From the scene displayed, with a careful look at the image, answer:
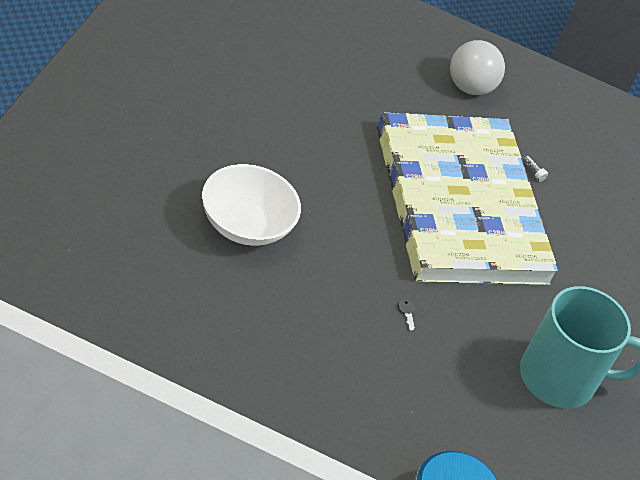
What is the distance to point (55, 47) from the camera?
277.7 centimetres

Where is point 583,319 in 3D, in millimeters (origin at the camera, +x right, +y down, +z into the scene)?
(277, 83, 1576)

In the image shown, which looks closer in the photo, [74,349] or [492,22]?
[74,349]

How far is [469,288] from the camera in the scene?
1641 mm

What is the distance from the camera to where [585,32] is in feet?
8.899

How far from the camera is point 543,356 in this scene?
153.1 centimetres

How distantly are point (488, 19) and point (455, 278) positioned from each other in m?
1.588

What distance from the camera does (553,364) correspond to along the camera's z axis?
4.996ft

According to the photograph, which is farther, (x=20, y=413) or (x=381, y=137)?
(x=381, y=137)

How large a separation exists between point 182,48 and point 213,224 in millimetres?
301

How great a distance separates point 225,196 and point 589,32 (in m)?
1.270

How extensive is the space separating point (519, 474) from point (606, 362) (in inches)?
5.62

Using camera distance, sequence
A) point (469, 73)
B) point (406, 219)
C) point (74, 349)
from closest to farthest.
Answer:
point (74, 349)
point (406, 219)
point (469, 73)

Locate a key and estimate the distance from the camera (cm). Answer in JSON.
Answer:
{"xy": [407, 312], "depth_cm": 159.3}

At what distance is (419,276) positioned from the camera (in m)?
1.626

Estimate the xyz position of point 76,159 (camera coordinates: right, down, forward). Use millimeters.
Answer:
(-264, -87, 1631)

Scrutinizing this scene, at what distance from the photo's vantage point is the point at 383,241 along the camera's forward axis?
165.7 centimetres

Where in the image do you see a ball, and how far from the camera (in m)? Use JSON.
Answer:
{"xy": [477, 67], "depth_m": 1.804}

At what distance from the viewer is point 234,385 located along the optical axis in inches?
58.39
